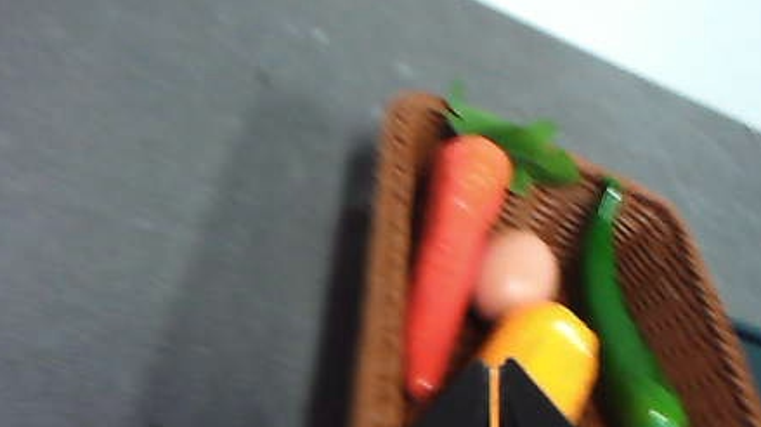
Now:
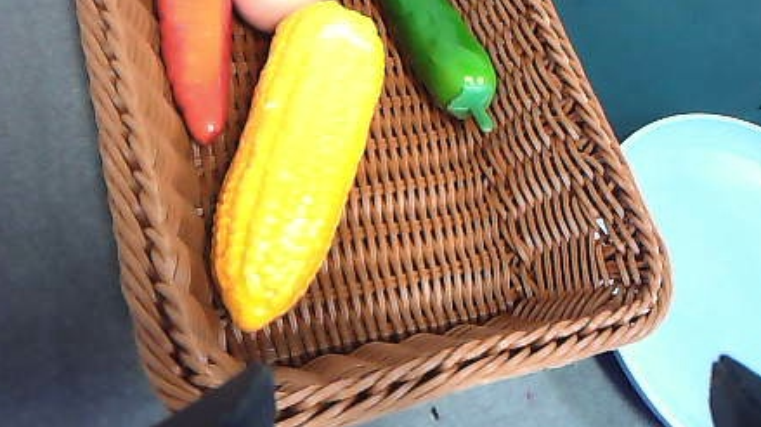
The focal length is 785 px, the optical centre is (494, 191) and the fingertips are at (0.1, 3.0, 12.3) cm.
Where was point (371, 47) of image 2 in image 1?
[588, 353]
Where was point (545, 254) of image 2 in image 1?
out of view
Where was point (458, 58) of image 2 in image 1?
[652, 393]
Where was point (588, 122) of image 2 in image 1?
out of view
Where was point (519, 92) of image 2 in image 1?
out of view
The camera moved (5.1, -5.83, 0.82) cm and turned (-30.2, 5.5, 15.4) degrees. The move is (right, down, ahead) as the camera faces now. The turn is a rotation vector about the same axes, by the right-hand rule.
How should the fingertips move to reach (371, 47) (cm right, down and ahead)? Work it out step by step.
In image 1: (588, 353)
Lens distortion: small
With the camera's turn undone = (588, 353) rotated by (30.2, -5.5, -15.4) degrees = (496, -89)
Disparity in y = -89 - 47 = -136 px
Pixels from centre = -89 - 191 = -280 px
Depth = (focal length · move down - pixels from centre · move ahead) / disparity = (785 · (-5.83) - (-280) · 0.82) / (-136) = (-4576.55 - (-229.6)) / (-136) = -4346.95 / (-136) = 32.0 cm
Right of the camera = (x - centre x) · depth / focal length = (371 - 494) · 32.0 / 785 = -5.0 cm
Down from the camera = (y - centre y) · depth / focal length = (47 - 191) · 32.0 / 785 = -5.9 cm
From the fingertips = (right, down, depth) - fingertips = (-5.0, -5.9, 32.0) - (0.1, 3.0, 12.3) = (-5.1, -8.9, 19.7) cm
Between the fingers? no
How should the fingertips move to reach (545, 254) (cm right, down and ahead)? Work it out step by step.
In image 1: out of view, so can't triangulate
Depth by eye ≈ 34.8 cm
Right of the camera = (x - centre x) · depth / focal length = (545 - 494) · 34.8 / 785 = 2.3 cm
Down from the camera = (y - centre y) · depth / focal length = (254 - 191) · 34.8 / 785 = 2.8 cm
From the fingertips = (right, down, depth) - fingertips = (2.3, 2.8, 34.8) - (0.1, 3.0, 12.3) = (2.2, -0.2, 22.5) cm
Between the fingers? no
